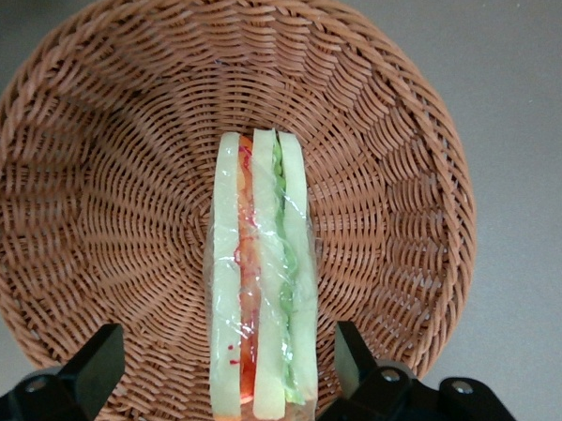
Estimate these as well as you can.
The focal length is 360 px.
Q: what depth is the sandwich at x=262, y=285 at
A: About 17 cm
Q: What depth does the camera see the basket at x=92, y=150 at?
A: About 25 cm
Q: does the point at x=501, y=82 sit further than 20 cm away from the lens
(Y/N)
A: Y
Q: From where the camera sits, does the point at x=159, y=33 lie nearer than the point at x=68, y=194? (Y/N)
A: Y
Q: What's the camera depth reading for the point at x=491, y=148?
A: About 24 cm
Q: How far do you reckon the basket at x=92, y=150 is from the sandwich at x=262, y=285?
A: About 16 cm
Q: How far does the point at x=560, y=64 lie from the point of view of this shot?
A: About 23 cm
Q: Compute the depth of the point at x=166, y=69 in camera coordinates.
A: About 23 cm
